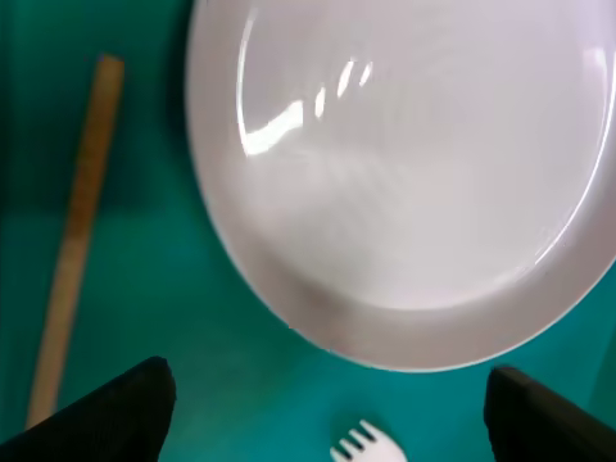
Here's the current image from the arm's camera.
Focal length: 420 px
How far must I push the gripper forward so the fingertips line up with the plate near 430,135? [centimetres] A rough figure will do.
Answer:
8
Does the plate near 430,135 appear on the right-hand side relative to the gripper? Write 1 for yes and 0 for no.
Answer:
1
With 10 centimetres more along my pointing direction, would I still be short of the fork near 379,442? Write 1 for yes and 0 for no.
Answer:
0
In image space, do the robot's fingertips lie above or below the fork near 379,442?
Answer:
above
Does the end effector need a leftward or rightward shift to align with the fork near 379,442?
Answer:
right
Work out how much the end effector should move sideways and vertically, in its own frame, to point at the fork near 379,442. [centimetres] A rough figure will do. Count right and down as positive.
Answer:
2, 9
